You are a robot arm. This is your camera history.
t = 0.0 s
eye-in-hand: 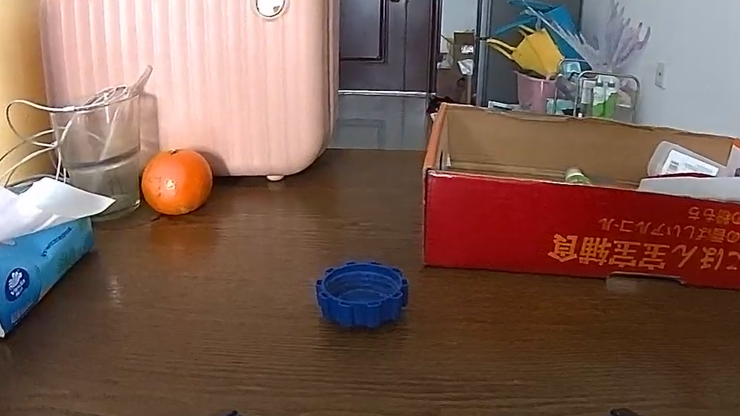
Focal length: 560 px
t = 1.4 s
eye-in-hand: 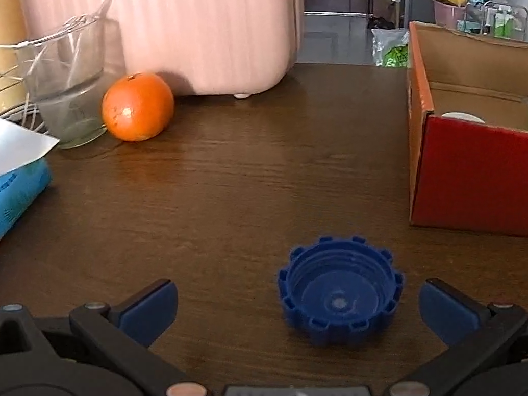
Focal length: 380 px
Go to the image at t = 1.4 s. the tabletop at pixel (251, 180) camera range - 25.0 cm.
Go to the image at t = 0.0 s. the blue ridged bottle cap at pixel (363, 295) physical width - 5.1 cm.
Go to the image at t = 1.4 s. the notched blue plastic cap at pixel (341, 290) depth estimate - 16.2 cm.
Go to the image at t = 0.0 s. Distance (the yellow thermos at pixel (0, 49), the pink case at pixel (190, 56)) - 24.4 cm.
